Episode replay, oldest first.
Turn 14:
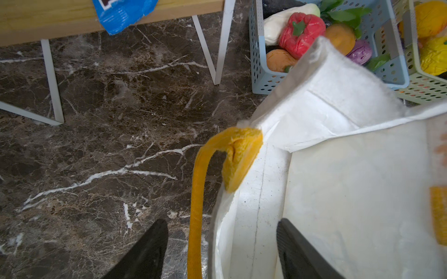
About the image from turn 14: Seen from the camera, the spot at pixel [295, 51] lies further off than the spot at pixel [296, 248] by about 191 mm.
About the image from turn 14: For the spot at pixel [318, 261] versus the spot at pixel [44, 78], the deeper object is the spot at pixel [44, 78].
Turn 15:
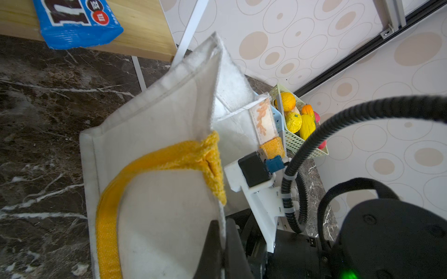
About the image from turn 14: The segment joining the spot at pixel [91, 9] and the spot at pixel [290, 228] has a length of 224 mm.
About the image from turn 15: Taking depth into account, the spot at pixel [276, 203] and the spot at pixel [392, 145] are 737 mm apart.
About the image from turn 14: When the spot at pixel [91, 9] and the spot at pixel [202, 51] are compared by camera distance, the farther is the spot at pixel [202, 51].
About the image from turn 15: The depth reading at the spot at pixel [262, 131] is 216 mm.
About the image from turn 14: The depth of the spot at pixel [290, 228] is 82 mm.
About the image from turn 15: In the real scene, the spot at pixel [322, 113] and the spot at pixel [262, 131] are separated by 732 mm, point to point.
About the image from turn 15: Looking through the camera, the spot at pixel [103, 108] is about 289 mm away.
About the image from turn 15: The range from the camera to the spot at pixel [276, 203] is 163 mm.
